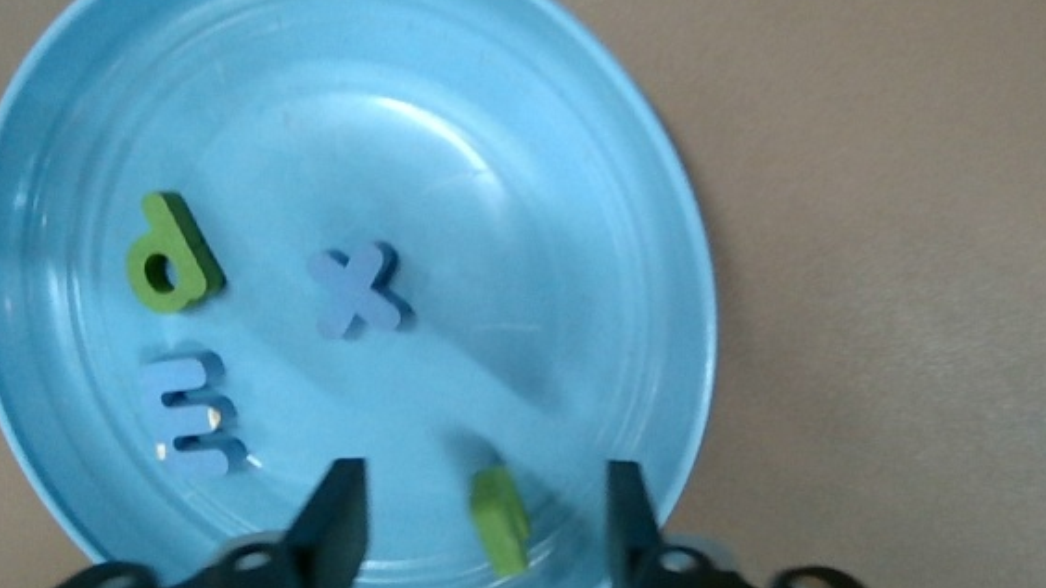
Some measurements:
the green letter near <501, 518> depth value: 18.7 cm
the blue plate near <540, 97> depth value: 17.8 cm
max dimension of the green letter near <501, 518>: 2.8 cm
